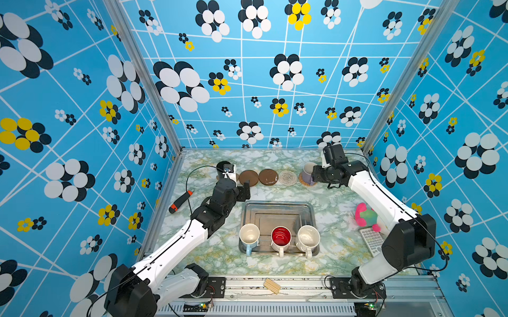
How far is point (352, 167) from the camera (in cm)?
60.1
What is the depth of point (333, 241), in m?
0.871
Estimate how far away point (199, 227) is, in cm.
52.9
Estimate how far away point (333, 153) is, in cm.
67.0
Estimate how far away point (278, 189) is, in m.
1.040
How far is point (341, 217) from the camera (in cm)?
93.8
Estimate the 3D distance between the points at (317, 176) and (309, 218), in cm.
25.9
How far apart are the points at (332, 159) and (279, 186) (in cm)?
42.1
